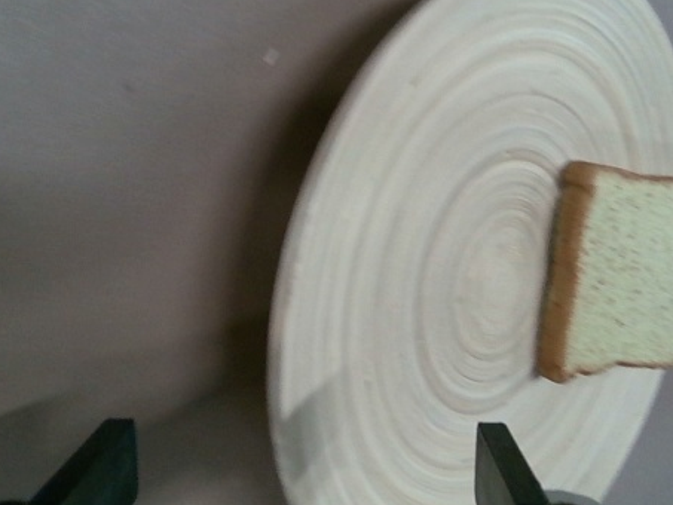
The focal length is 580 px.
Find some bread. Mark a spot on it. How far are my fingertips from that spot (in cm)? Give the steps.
Where the fingertips would meet: pixel (308, 433), depth ≈ 16.4 cm
Bread: pixel (652, 250), depth ≈ 31.1 cm
Ahead = object depth - fingertip depth = 31.1 - 16.4 = 14.7 cm
Right of the fingertips ≈ 17.8 cm
Down from the fingertips ≈ -4.4 cm
Total distance = √(ahead² + right² + down²) = √(14.7² + 17.8² + (-4.4)²) = 23.5 cm
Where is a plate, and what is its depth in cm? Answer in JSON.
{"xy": [537, 64], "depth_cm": 25.7}
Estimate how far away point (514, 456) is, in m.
0.129
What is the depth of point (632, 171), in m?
0.323
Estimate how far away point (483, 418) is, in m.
0.288
